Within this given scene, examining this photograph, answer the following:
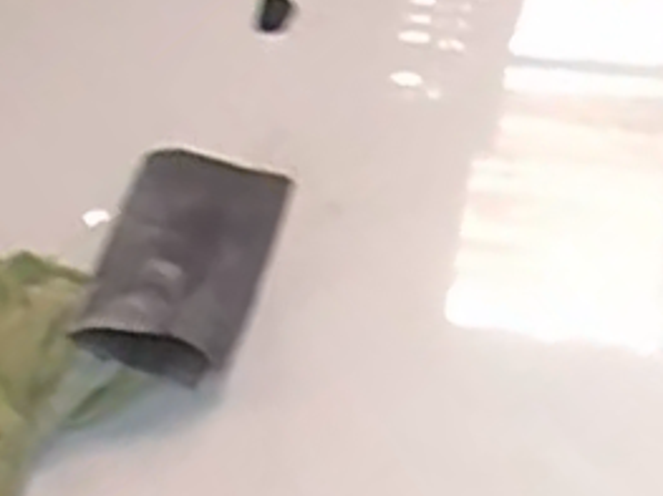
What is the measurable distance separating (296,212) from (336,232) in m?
0.02

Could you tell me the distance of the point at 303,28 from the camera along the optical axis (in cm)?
260.2

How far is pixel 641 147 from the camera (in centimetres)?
246.0

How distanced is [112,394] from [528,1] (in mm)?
2116

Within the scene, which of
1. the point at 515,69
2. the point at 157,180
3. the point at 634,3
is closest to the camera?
the point at 157,180

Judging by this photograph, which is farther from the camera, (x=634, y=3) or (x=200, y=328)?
(x=634, y=3)

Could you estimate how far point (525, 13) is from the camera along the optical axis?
8.532 ft

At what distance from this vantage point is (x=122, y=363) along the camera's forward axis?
23.23 inches

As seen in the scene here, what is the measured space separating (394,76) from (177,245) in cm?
203.6

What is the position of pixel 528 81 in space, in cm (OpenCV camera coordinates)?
(36.1, -30.6, 258.4)

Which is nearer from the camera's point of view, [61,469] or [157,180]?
[61,469]

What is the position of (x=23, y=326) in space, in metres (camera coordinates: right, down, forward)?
(-0.129, 0.033, 0.602)

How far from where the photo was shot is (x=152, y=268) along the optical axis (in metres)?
0.60

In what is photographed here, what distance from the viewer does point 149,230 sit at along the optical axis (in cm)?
61.7

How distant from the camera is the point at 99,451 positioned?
0.59m

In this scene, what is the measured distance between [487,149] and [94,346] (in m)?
2.15

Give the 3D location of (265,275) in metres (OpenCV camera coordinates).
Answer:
(-0.029, 0.012, 0.624)

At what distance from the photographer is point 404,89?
2.65 meters

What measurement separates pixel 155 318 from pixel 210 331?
23mm

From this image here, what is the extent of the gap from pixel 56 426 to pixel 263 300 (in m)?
0.10

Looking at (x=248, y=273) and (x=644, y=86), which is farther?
(x=644, y=86)

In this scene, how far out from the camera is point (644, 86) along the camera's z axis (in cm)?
242.3

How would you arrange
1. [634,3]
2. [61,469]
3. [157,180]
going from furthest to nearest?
1. [634,3]
2. [157,180]
3. [61,469]
